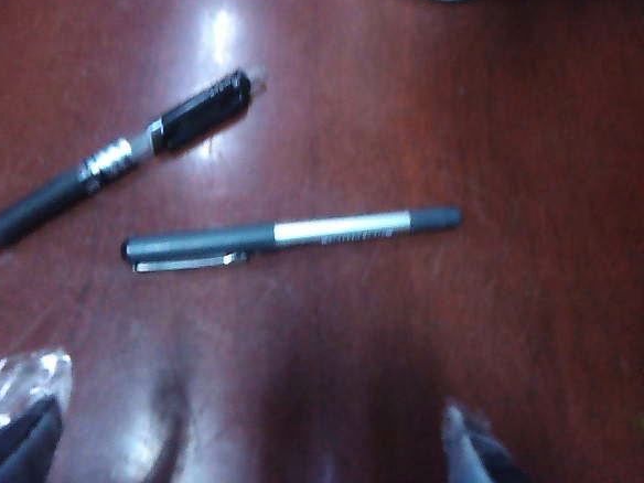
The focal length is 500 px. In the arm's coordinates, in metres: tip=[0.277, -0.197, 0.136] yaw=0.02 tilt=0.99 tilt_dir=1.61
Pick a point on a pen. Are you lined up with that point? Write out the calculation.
Pen: pixel (221, 246)
Going straight down, the gripper lands at: (278, 450)
Error right in the picture ≈ -0.025 m
Error up in the picture ≈ 0.071 m
Picture right, in the arm's axes = (cos(yaw), sin(yaw)) = (cos(0.02), sin(0.02)) = (1.000, 0.020)
Picture up, in the arm's axes = (-sin(yaw), cos(yaw)) = (-0.020, 1.000)
Move = error right × picture right + error up × picture up = -0.025 × (1.000, 0.020) + 0.071 × (-0.020, 1.000) = (-0.026, 0.070) m
New position = tip + move = (0.277, -0.197) + (-0.026, 0.070) = (0.251, -0.127) m
Length of the move = √((-0.026)² + 0.070²) = 0.075 m
Lined up (within 0.02 m)? 0.075 ≥ 0.02, so no
